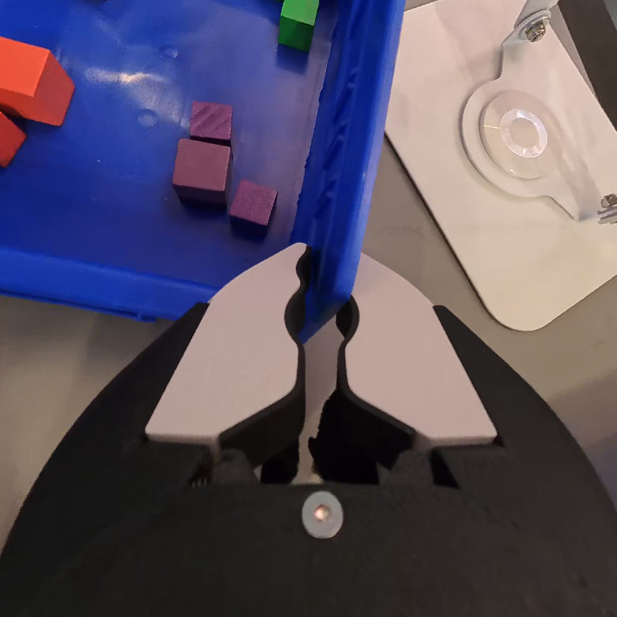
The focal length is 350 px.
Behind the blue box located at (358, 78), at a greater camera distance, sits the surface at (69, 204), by 0.061 metres.
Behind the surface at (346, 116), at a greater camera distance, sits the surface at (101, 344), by 0.058 metres.
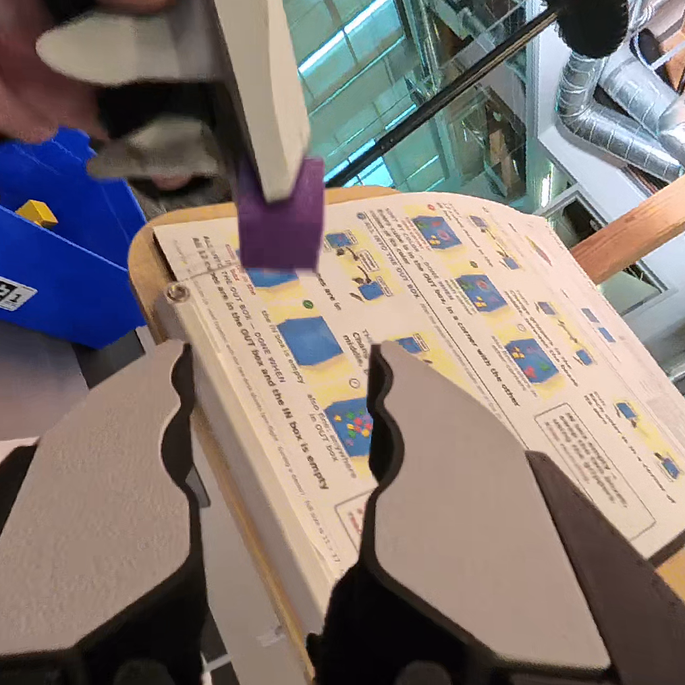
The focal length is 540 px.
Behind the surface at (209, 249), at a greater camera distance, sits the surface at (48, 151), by 0.208 metres.
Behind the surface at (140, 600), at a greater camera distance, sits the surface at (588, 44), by 1.809 metres.
